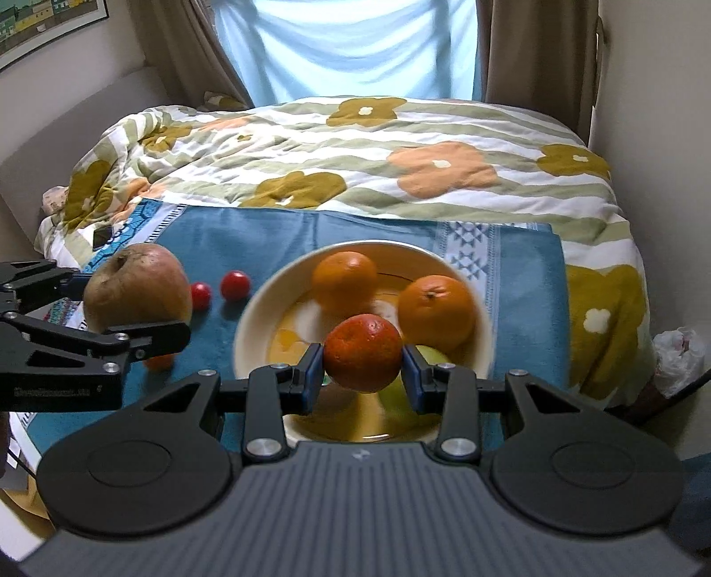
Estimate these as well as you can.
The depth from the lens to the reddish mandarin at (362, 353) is 0.12 m.
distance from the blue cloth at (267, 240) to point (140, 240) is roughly 0.24 m
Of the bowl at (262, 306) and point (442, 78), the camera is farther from point (442, 78).
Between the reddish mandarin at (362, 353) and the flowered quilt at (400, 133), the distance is 0.97 m.
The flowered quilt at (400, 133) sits 0.96 m from the camera.
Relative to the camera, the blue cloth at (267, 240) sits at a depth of 0.39 m.
